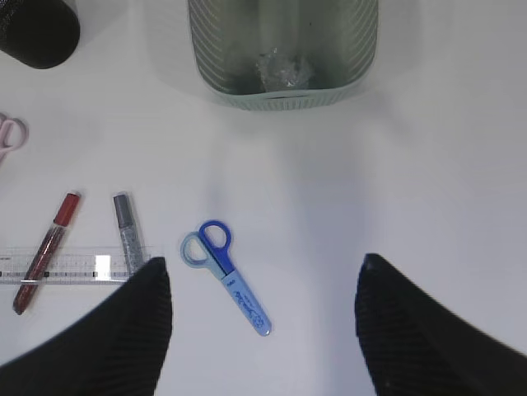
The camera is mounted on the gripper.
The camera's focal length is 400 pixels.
* **wrist frame vert delta from the tool axis to the crumpled plastic sheet near (285, 67):** up 9 mm
* **tool tip to the basket near (246, 96) along axis:** 222 mm
* **end effector aim correction toward the basket near (246, 96):** left 7 mm and up 2 mm
* **side shift to align with the crumpled plastic sheet near (285, 67):** right 31 mm
